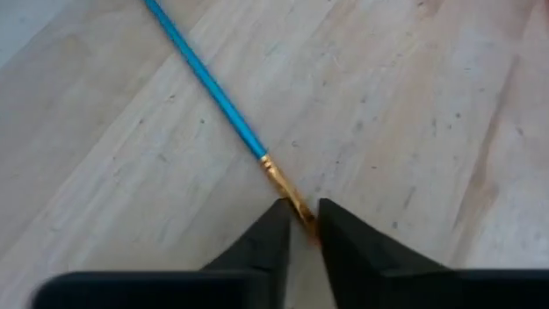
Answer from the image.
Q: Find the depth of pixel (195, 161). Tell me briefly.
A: Its depth is about 9.3cm.
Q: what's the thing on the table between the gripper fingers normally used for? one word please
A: painting
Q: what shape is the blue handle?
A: it's long, thin and straight, like a stick.
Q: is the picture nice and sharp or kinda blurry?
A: it's kinda blurry, with soft detail all over.
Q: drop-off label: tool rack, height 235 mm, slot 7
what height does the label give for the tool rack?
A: the label gives a height of 235 mm.
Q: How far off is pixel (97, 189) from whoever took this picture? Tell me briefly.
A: Estimated at 8.7cm.
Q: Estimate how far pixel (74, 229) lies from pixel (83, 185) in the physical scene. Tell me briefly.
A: That's roughly 1.3cm.
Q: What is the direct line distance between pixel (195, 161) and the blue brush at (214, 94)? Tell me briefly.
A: Looks like 2.4cm.
